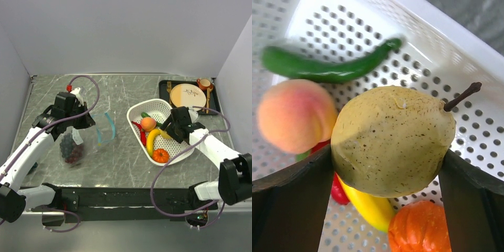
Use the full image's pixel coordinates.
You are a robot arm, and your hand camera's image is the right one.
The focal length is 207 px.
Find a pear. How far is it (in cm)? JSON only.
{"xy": [392, 138], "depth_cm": 10.8}
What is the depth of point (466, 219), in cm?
8.7
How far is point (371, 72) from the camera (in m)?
0.212
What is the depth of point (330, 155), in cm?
13.1
